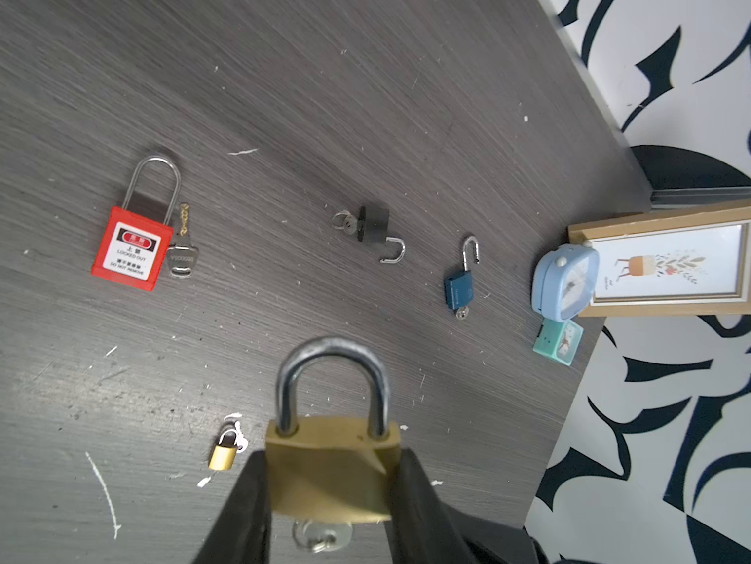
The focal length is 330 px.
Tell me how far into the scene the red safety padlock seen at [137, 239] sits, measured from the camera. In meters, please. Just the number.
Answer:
0.226
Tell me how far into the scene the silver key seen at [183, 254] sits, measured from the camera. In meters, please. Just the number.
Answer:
0.257
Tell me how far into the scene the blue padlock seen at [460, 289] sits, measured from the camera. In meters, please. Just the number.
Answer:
0.391
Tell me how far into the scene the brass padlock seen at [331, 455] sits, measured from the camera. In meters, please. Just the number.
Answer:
0.084
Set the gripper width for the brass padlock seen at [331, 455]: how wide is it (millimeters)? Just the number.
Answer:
34
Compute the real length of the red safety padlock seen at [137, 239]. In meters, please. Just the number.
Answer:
0.091
